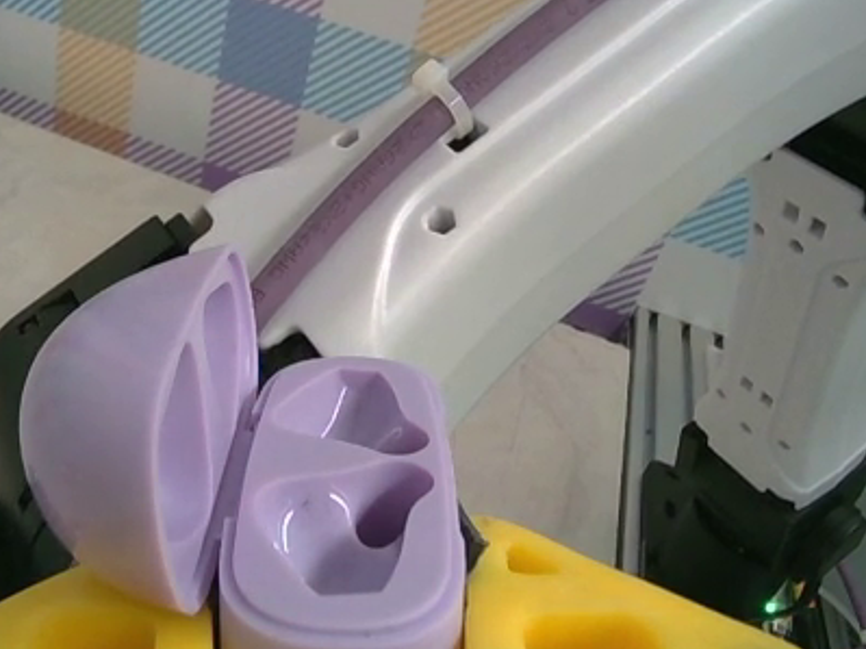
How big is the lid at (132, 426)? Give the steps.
Real size ≈ 2.8 cm
Edges: (104, 579), (162, 263)
Apparent size = √((162 − 104)² + (579 − 263)²) = 321 px
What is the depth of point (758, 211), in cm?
30.8
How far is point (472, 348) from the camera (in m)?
0.173
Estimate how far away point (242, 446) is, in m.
0.085
